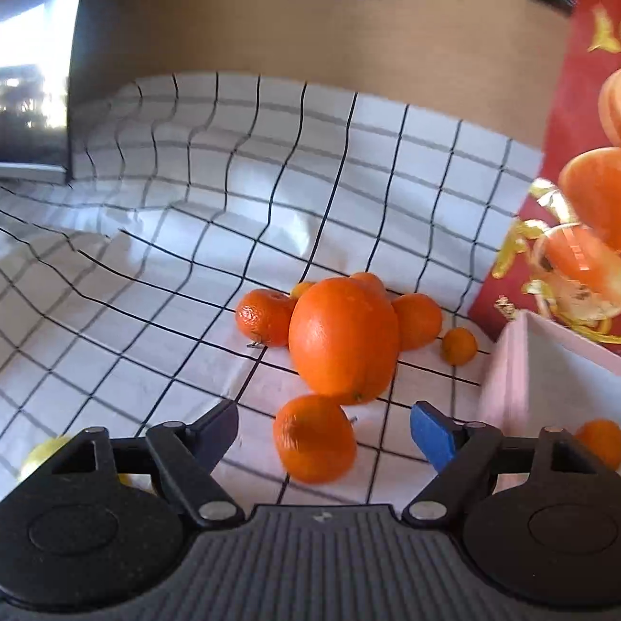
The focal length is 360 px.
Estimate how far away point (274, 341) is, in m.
0.241
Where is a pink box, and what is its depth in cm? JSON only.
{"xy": [548, 376], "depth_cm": 23.0}
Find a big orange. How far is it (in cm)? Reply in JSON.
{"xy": [344, 326], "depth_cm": 19.7}
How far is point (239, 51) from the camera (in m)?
0.262
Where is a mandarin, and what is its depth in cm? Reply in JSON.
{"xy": [315, 441], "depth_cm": 16.6}
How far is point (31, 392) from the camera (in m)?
0.188
